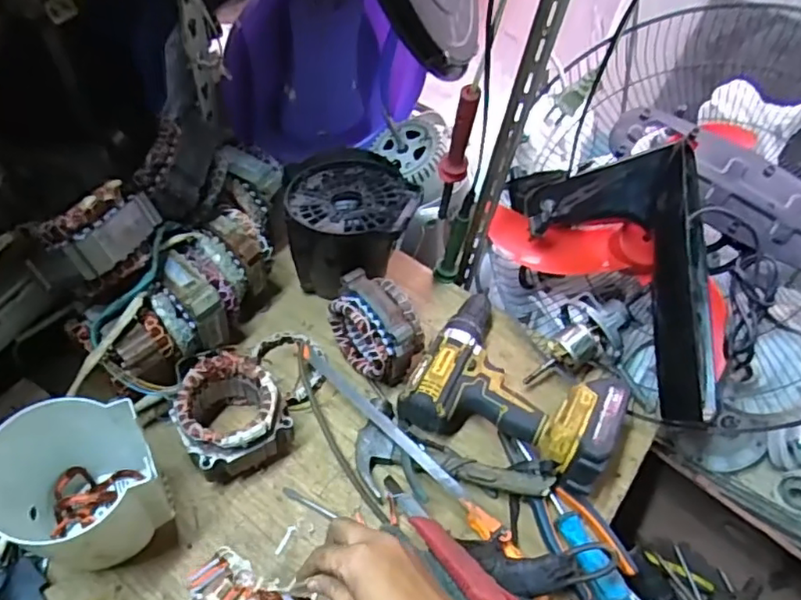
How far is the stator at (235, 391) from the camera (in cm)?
63.3
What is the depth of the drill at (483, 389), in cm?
66.8
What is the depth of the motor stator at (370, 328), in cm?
68.2
